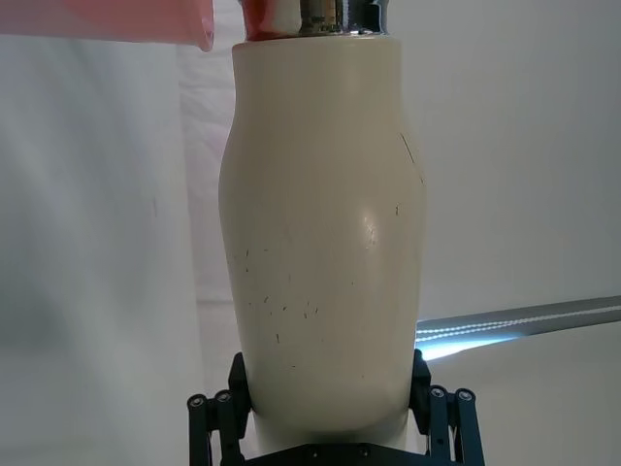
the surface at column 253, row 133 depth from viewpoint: 0.10 meters
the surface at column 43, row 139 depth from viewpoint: 0.17 meters
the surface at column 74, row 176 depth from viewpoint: 0.20 meters
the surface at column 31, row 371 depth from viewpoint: 0.15 meters
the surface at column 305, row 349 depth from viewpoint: 0.12 meters
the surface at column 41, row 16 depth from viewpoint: 0.08 meters
